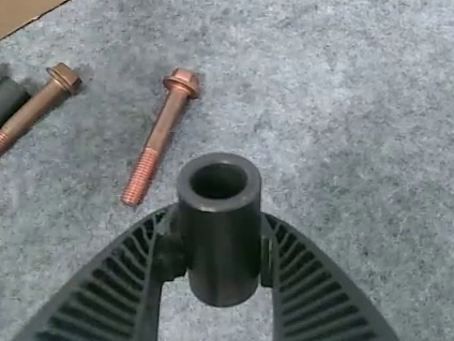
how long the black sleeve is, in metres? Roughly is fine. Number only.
0.04

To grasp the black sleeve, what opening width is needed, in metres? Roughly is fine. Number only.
0.02

